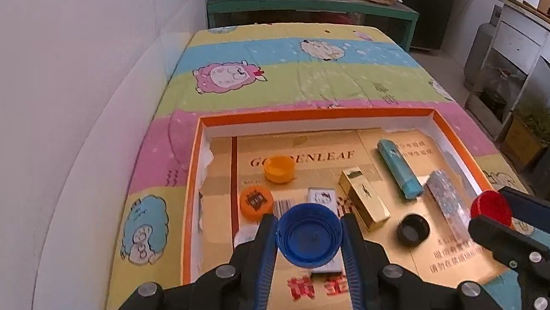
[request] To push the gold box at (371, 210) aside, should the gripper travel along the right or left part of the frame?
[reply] right
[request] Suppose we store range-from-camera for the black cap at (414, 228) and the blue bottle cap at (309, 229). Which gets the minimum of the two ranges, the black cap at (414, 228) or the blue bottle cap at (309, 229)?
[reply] the blue bottle cap
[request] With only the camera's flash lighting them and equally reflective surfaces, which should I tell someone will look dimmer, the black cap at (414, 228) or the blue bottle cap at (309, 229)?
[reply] the black cap
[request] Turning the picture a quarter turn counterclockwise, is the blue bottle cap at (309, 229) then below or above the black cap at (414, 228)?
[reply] below
